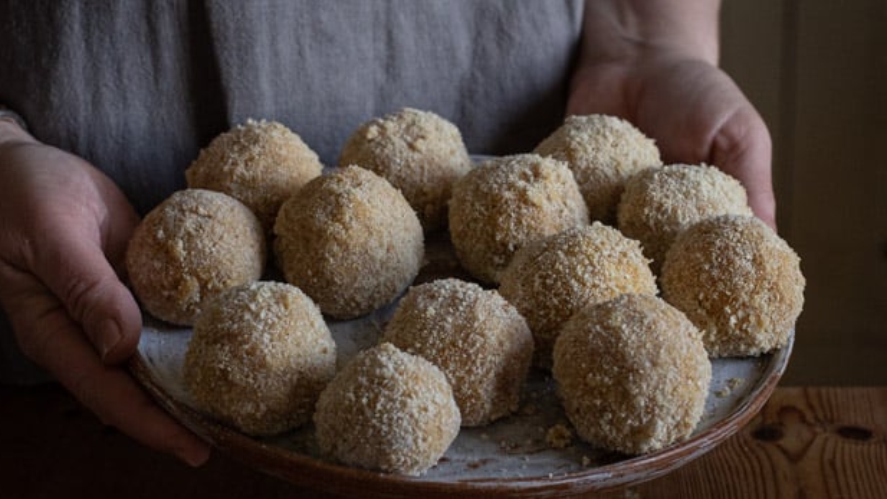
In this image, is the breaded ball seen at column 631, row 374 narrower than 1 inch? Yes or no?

no

